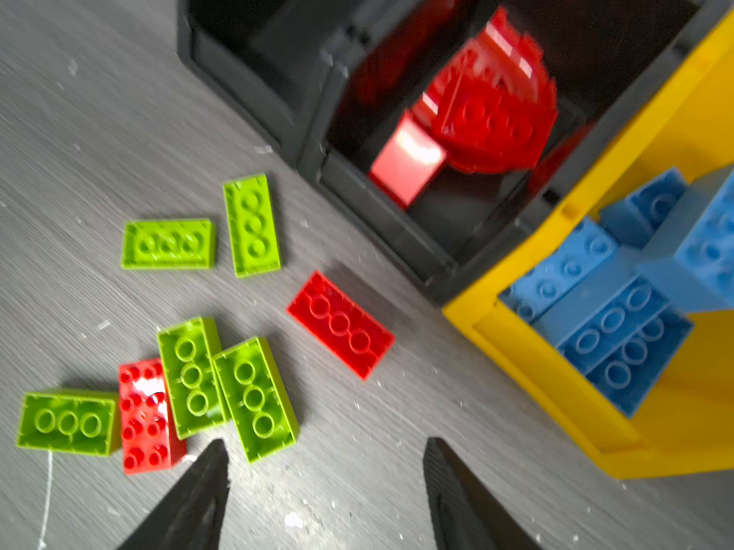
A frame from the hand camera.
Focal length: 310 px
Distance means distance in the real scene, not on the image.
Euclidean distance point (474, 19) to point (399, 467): 29.6 cm
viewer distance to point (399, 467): 20.2 cm
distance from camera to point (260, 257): 20.6 cm
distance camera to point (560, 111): 23.5 cm
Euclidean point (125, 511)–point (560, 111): 39.7 cm
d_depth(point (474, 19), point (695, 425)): 7.2 cm
